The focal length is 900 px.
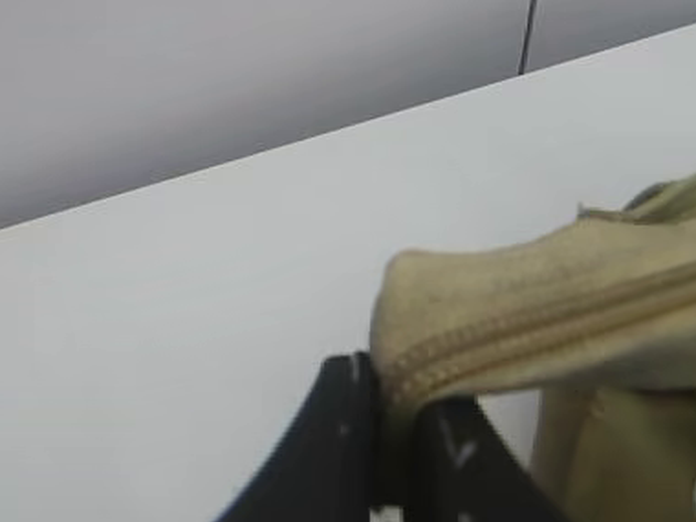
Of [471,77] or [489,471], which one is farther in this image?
[471,77]

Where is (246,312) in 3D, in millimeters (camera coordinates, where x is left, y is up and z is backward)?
(45, -23, -407)

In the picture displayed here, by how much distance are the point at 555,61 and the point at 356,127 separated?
0.655ft

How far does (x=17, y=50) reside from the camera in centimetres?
43.0

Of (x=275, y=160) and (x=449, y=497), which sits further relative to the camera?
(x=275, y=160)

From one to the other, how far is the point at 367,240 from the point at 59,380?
15.4 centimetres

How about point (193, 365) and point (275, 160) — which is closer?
point (193, 365)

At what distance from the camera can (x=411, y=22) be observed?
1.773 feet

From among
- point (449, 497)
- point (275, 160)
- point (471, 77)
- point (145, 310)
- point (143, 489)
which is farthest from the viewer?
point (471, 77)

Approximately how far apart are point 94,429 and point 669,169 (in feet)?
1.072

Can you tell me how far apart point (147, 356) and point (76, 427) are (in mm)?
42

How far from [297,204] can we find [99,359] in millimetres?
129

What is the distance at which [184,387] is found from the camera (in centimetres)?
37.7

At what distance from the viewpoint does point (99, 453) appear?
13.91 inches

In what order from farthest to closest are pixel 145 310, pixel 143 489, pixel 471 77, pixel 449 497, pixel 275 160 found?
pixel 471 77, pixel 275 160, pixel 145 310, pixel 143 489, pixel 449 497

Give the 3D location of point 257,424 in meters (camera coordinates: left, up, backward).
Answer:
(0.036, -0.064, -0.364)

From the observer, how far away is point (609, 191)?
1.562 feet

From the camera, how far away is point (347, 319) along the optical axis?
15.94 inches

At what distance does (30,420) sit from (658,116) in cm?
38.1

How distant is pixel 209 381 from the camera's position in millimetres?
378

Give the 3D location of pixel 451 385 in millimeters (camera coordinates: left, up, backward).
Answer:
(-12, -15, -108)

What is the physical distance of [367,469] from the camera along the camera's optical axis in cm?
9.7

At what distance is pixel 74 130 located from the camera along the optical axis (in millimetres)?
475
